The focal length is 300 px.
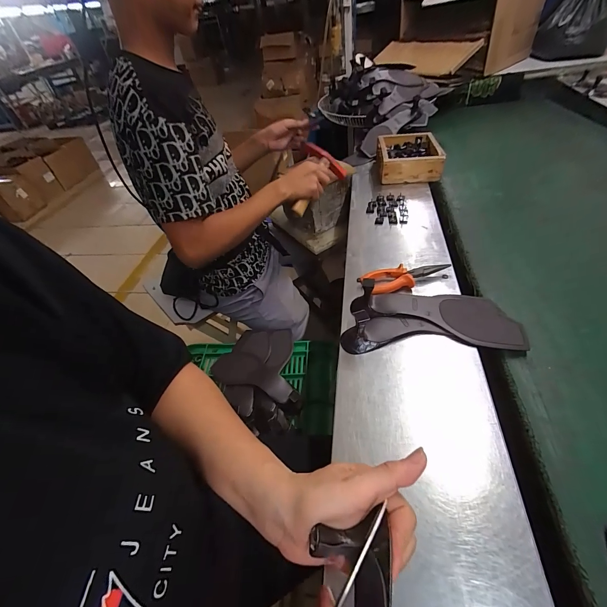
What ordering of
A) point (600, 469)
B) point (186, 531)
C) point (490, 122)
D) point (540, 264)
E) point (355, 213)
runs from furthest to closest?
point (490, 122), point (355, 213), point (540, 264), point (600, 469), point (186, 531)

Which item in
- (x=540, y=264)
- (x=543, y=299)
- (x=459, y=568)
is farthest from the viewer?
(x=540, y=264)

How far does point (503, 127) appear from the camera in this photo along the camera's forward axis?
3.941 ft

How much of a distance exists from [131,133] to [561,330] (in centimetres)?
77.5

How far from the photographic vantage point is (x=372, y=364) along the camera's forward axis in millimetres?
438

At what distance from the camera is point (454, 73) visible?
1177 mm

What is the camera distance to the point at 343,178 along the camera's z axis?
0.785 metres

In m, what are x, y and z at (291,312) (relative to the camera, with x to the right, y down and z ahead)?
(-0.034, 0.026, 0.865)

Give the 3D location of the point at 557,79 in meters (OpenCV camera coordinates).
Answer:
(1.019, -0.897, 1.203)

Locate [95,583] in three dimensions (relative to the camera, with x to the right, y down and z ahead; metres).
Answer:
(-0.110, 0.148, 0.158)

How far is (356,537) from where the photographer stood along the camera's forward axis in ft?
0.696

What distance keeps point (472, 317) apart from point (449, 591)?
33.3 centimetres

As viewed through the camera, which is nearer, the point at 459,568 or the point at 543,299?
the point at 459,568

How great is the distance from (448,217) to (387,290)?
32.2 cm

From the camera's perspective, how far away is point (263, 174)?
0.932 meters

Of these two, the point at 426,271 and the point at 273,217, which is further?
the point at 273,217

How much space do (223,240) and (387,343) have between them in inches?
14.98

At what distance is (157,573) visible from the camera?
0.181 meters

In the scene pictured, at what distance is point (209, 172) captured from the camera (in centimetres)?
64.9

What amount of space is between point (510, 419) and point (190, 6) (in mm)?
857

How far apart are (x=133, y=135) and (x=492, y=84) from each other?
1497 millimetres

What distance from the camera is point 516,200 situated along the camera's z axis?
27.40 inches
